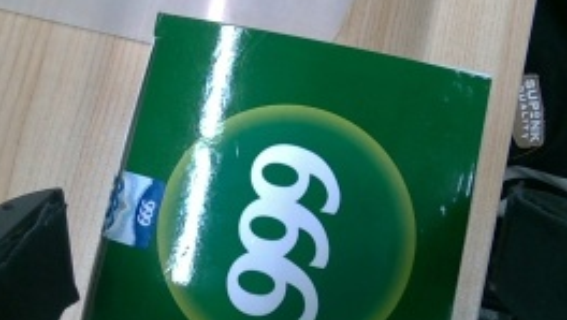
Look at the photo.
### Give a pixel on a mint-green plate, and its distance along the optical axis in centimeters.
No mint-green plate visible

### Point to a green box, then give the depth in centimeters.
x=278, y=235, 10 cm

### Please report the distance between the lens and the spot at pixel x=398, y=69. Use centimeters. Round it. Just the number.
11

